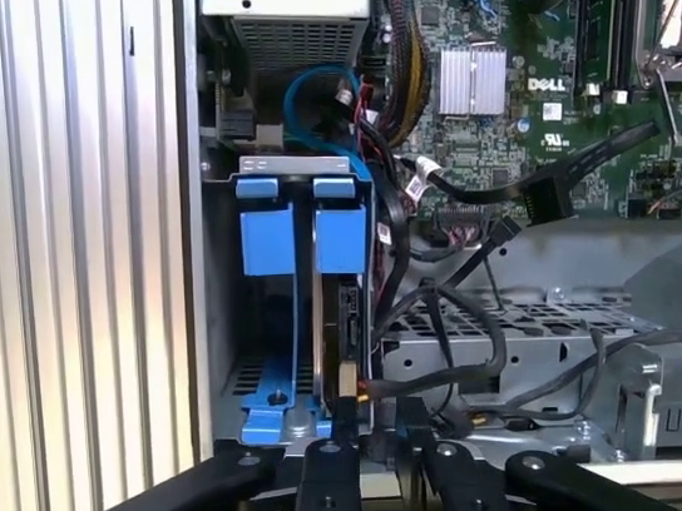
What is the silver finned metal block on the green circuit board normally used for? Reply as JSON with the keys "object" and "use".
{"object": "heat sink", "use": "drawing heat away from a chip to keep it cool"}
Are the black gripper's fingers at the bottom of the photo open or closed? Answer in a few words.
Open, with a small gap
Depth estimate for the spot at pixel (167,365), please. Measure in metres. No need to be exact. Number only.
0.36
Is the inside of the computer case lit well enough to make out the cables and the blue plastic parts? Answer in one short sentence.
Yes, the lighting is good enough to see the cables and the blue plastic parts clearly.
